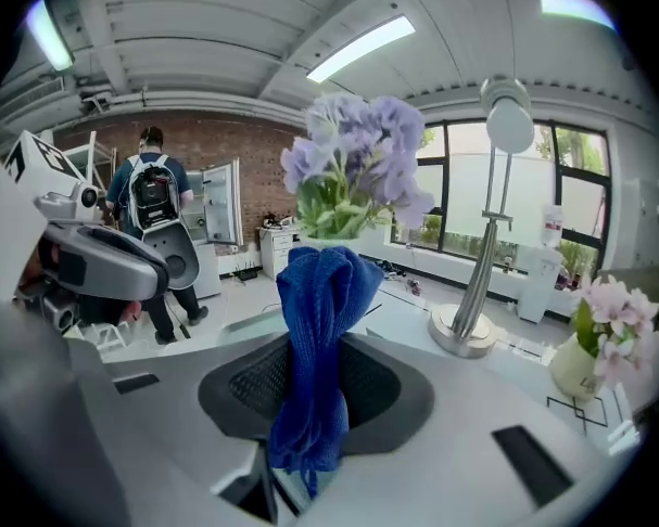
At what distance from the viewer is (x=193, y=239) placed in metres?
1.69

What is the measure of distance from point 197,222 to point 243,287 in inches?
41.74

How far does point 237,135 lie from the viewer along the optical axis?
5.967ft

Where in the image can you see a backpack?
(152,217)

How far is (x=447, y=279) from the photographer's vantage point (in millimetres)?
2190

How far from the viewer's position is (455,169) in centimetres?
196.4

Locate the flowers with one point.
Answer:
(355, 162)

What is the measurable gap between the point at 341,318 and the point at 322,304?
0.056 ft

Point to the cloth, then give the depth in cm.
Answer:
(318, 328), 8.4 cm

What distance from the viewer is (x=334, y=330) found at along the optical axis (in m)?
0.09

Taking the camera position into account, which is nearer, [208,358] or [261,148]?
[208,358]

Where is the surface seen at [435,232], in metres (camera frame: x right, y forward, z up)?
(1.780, 2.464, 0.501)

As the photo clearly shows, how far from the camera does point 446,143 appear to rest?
1911 mm

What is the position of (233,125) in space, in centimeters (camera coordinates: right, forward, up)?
(-139.1, 173.2, 203.6)

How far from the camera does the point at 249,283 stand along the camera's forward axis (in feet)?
7.29

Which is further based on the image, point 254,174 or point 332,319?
point 254,174

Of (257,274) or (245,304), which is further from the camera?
(257,274)

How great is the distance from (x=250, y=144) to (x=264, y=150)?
0.793 feet

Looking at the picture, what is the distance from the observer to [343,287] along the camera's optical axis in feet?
0.29

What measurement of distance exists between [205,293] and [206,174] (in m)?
1.40
